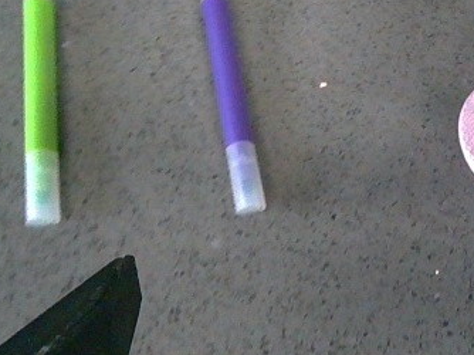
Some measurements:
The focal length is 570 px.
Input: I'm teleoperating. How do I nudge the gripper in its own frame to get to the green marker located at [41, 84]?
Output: Left 5.9 inches, then down 1.7 inches, then forward 7.8 inches
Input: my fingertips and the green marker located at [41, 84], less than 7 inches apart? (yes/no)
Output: No
